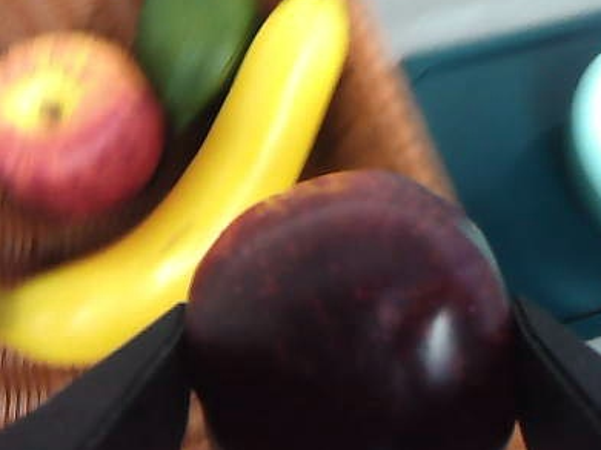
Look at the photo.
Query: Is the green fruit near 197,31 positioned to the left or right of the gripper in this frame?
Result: left
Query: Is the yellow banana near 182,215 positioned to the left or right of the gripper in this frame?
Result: left
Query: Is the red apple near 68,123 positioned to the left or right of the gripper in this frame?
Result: left
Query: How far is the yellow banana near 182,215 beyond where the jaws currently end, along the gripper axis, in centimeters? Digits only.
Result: 15
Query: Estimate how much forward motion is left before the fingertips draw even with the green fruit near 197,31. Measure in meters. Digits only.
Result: 0.19
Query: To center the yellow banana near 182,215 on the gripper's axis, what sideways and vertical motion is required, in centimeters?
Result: left by 7; down by 5
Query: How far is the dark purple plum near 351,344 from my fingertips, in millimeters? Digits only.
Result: 29
